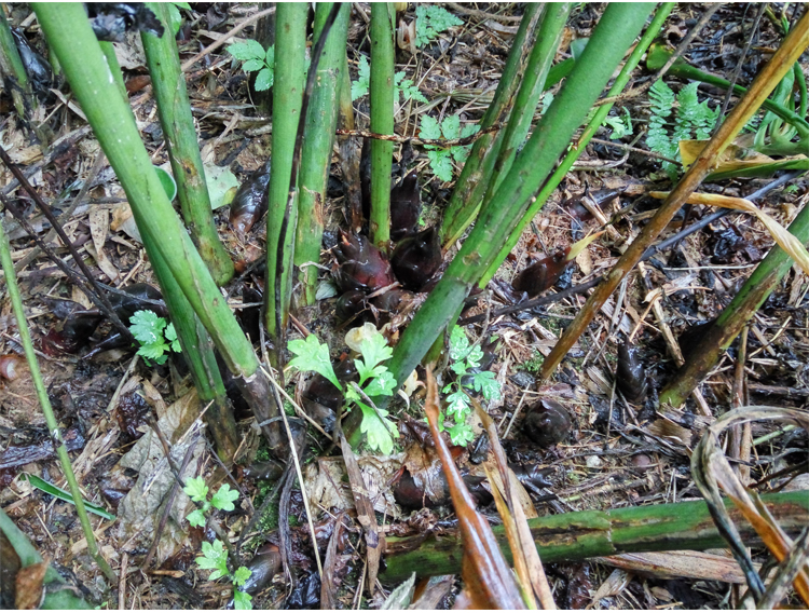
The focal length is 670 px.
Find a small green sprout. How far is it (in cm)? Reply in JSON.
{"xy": [153, 336], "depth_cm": 49.5}
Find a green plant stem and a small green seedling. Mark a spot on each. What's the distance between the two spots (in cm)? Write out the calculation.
Green plant stem: at (197, 356), depth ≈ 45.0 cm
Small green seedling: at (217, 546), depth ≈ 45.2 cm
Gap in the image plane ≈ 13.0 cm
Depth gap = 45.2 − 45.0 = 0.2 cm
Total distance = √(gap in the image plane² + depth gap²) = √(13.0² + 0.2²) = 13.0 cm
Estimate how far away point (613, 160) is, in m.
0.729
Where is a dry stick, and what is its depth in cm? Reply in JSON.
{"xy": [643, 258], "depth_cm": 53.0}
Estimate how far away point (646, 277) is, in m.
0.666
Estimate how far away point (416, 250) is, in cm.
55.1
